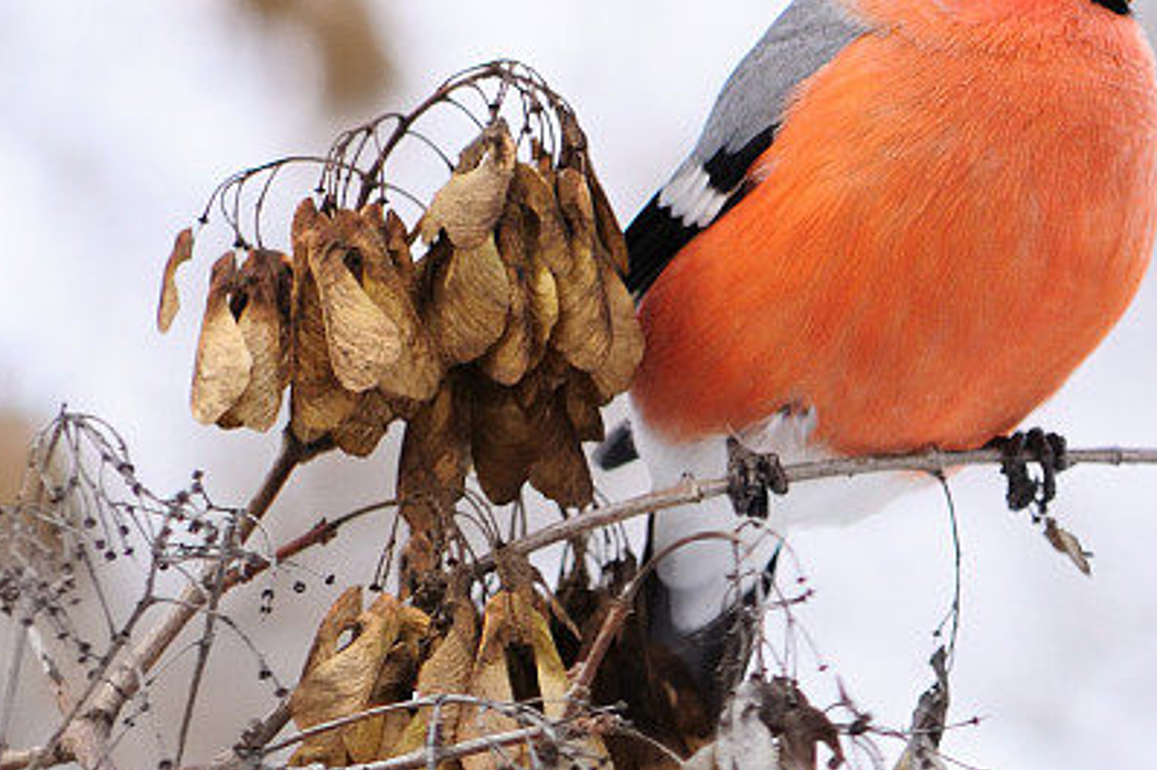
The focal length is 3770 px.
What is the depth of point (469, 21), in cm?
70.5
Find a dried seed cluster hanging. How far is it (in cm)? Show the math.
Pixel: (434, 326)
Edges: (196, 355), (632, 303)
Span in pixels = sqrt((632 - 196)^2 + (355 - 303)^2) = 439 px
Real span: about 5.7 cm
Depth = focal length * real span / span in pixels = 3770 * 5.7 / 439 = 48.9 cm
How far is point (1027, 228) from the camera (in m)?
0.552
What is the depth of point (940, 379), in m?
0.557
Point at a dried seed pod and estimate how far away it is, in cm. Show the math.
Pixel: (263, 338)
Edges: (257, 428), (268, 251)
Span in pixels = sqrt((268 - 257)^2 + (428 - 251)^2) = 177 px
Real span: about 2.3 cm
Depth = focal length * real span / span in pixels = 3770 * 2.3 / 177 = 49.0 cm
